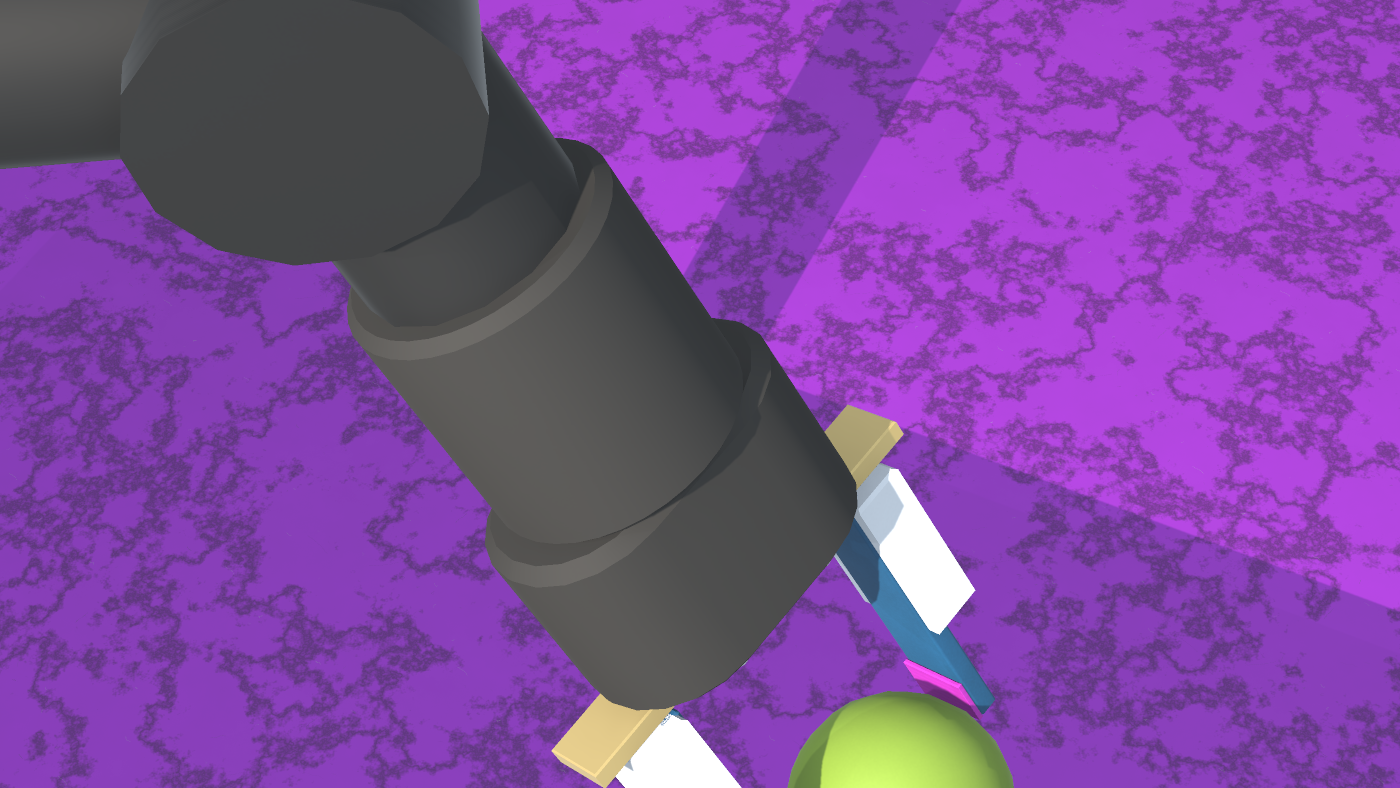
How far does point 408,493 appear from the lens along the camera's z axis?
1.971m

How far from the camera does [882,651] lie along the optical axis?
1856 mm

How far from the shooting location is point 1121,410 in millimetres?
2005

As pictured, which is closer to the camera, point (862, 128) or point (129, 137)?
point (129, 137)

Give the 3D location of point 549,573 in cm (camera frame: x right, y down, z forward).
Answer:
(-3.6, 4.3, 58.3)

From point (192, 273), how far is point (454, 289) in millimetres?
1656

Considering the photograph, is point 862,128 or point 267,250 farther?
point 862,128

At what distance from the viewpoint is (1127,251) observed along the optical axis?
2123mm

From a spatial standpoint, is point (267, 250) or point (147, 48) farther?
point (267, 250)

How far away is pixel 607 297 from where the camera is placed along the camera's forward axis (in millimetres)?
544

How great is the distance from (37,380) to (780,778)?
743mm

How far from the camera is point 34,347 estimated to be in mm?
2089

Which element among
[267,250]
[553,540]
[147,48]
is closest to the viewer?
[147,48]

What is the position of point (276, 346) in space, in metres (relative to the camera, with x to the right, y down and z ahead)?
(-0.363, -0.041, 2.081)

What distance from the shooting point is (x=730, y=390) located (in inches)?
22.91

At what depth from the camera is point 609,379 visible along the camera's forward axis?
21.68 inches

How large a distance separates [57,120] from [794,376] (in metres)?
1.566

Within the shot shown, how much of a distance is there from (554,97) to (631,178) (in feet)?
0.438

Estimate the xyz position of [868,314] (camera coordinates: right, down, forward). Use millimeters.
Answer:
(145, -68, 2084)

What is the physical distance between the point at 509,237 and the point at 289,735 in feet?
4.429

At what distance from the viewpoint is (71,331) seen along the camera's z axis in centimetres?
210.0

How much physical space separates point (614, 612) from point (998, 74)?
5.751ft

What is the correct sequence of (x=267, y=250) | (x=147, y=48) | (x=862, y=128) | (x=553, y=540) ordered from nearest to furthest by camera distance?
(x=147, y=48)
(x=267, y=250)
(x=553, y=540)
(x=862, y=128)
